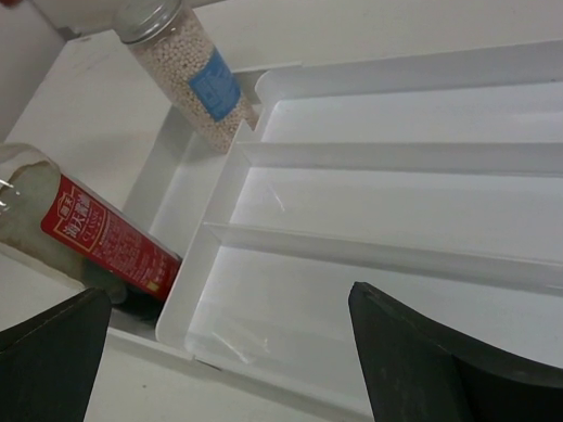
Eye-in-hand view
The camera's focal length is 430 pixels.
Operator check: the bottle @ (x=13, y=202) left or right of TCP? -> left
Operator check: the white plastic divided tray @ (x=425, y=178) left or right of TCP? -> right
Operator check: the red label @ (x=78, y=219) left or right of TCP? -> left
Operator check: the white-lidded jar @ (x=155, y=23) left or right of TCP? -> left
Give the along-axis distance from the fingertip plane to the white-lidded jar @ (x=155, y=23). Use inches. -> 9.3
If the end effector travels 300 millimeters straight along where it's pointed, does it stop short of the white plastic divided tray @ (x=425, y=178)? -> no
